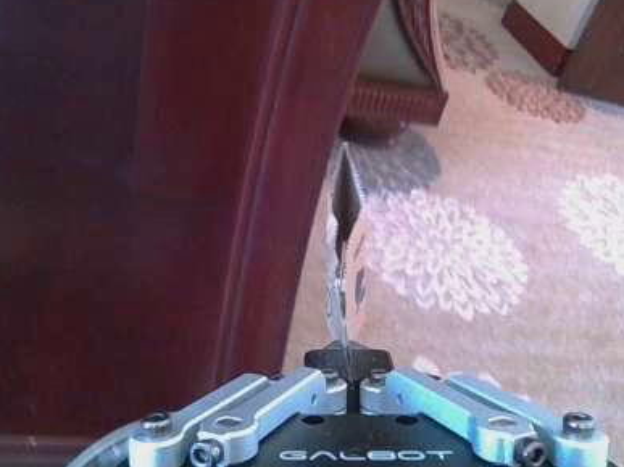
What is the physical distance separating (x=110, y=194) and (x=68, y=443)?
0.292 m

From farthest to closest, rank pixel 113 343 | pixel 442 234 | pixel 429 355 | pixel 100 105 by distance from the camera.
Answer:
pixel 442 234 > pixel 429 355 > pixel 113 343 > pixel 100 105

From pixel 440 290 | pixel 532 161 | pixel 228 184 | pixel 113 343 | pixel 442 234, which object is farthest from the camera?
pixel 532 161

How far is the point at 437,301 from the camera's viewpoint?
100.2 centimetres

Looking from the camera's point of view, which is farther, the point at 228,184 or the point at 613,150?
the point at 613,150

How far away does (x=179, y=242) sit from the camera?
1.727 ft

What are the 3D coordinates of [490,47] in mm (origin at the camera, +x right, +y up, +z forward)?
(575, 599, 2002)

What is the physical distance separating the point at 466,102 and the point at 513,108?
14.2 centimetres

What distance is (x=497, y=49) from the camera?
6.579 feet

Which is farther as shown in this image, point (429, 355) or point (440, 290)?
point (440, 290)

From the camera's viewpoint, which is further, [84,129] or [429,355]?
[429,355]

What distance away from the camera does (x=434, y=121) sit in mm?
1274

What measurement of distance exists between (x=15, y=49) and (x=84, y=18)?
0.167ft

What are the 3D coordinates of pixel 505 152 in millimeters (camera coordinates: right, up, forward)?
(451, 191, 1461)

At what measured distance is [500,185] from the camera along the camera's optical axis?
4.374ft

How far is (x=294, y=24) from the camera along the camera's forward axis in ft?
1.391

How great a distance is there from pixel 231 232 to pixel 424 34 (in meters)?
0.790

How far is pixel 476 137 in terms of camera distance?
1.486 metres

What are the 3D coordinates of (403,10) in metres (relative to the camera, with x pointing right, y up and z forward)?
(0.167, 0.406, 1.131)

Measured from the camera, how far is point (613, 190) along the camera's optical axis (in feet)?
4.698

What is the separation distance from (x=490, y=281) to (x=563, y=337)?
145 millimetres

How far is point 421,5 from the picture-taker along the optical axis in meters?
1.127

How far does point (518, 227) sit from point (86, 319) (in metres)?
0.904
